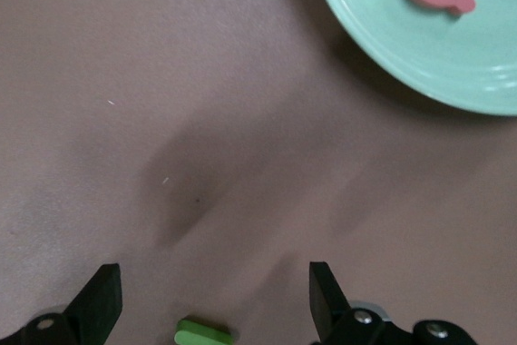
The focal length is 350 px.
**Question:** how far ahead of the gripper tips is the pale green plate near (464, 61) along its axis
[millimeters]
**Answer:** ~14 millimeters

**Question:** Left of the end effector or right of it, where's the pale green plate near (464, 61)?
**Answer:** right

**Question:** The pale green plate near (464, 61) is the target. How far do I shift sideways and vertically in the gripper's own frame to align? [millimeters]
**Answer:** 120 millimeters to the right and 98 millimeters up

